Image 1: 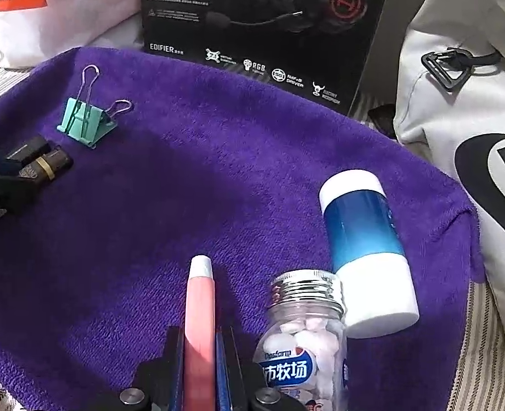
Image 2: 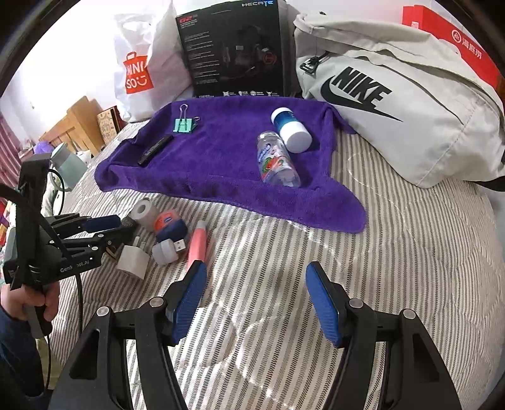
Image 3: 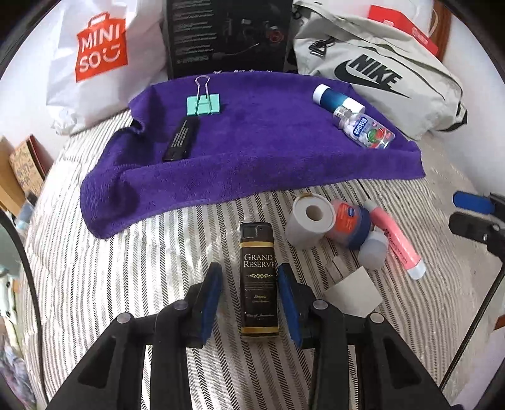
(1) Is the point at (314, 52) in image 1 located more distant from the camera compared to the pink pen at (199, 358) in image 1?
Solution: Yes
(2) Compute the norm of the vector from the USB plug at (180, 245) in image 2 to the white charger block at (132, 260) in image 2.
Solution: 54mm
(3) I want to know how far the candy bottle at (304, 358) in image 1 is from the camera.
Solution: 90mm
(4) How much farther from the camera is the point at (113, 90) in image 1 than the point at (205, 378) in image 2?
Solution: 100mm
